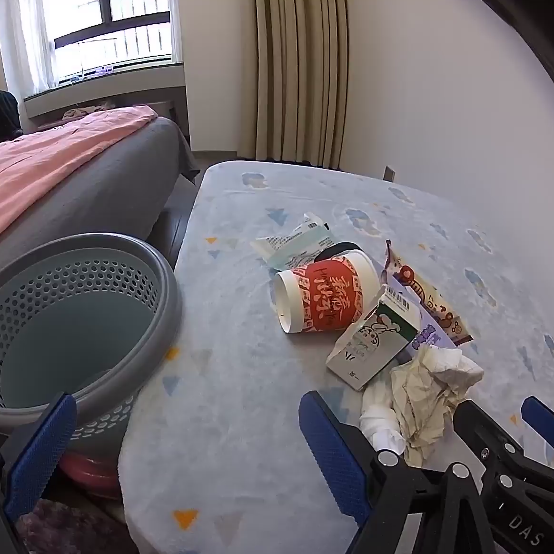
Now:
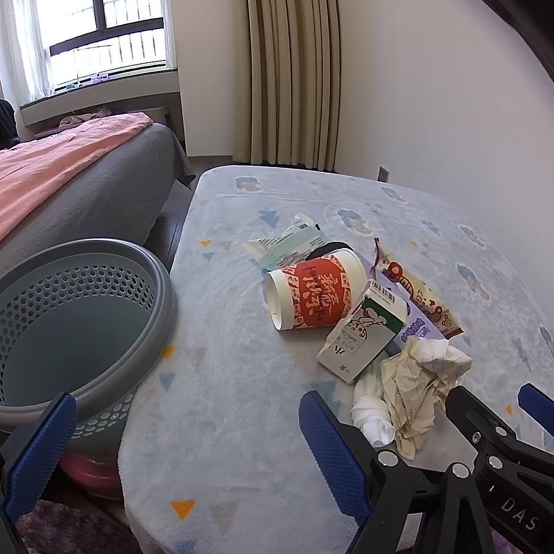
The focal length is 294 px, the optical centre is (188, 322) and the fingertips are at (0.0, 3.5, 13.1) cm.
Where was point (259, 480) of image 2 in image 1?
[265, 491]
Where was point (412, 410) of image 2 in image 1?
[422, 421]
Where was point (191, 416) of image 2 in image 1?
[196, 423]
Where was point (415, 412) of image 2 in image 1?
[424, 423]
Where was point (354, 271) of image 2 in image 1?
[366, 274]
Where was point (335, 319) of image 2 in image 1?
[345, 323]
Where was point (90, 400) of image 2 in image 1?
[90, 403]
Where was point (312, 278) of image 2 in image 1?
[324, 280]
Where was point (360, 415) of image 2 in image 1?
[369, 424]
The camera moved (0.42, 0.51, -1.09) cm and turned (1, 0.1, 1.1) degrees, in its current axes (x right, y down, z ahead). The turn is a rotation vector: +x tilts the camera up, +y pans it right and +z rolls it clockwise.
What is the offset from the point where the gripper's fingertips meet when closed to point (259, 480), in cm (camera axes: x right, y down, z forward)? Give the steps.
Match in image 1: (265, 491)
Lens distortion: too large to triangulate
Depth: about 17.4 cm
Right of the camera: about 4.8 cm
Down from the camera: about 10.7 cm
From the fingertips = (right, down, depth) - fingertips = (4.8, 10.7, 17.4) - (0.0, 3.5, 13.1) = (4.8, 7.2, 4.3) cm
Between the fingers? no
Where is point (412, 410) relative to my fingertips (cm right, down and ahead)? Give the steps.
Match in image 1: (422, 421)
Lens distortion: too large to triangulate
Depth: about 15.6 cm
Right of the camera: about 16.0 cm
Down from the camera: about 6.3 cm
From the fingertips = (right, down, depth) - fingertips = (16.0, 6.3, 15.6) - (0.0, 3.5, 13.1) = (16.0, 2.8, 2.5) cm
Between the fingers? no
